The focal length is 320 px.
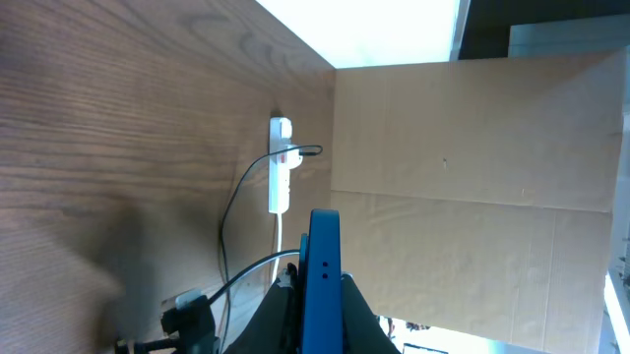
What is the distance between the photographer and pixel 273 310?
71 mm

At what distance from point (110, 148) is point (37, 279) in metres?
0.14

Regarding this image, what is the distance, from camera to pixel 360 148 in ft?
3.39

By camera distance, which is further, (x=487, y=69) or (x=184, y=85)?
(x=487, y=69)

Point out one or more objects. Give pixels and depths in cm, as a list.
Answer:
- socket (280, 167): 67.9 cm
- phone (321, 265): 8.1 cm

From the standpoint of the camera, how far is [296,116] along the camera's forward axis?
802 mm

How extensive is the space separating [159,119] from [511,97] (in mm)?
866

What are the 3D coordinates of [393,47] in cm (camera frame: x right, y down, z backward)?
(20.1, -34.5, -84.7)

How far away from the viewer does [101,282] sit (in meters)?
0.35

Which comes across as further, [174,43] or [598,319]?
[598,319]

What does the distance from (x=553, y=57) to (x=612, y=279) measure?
3.13 meters

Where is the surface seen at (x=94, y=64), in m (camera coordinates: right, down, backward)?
(-0.229, -0.116, -0.326)

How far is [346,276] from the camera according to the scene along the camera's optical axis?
0.292ft

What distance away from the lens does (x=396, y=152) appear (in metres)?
0.99

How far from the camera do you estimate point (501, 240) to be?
2.927ft

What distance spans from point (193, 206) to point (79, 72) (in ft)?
0.74

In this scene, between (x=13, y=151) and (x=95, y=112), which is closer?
(x=13, y=151)

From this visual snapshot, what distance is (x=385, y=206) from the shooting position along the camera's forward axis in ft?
3.32
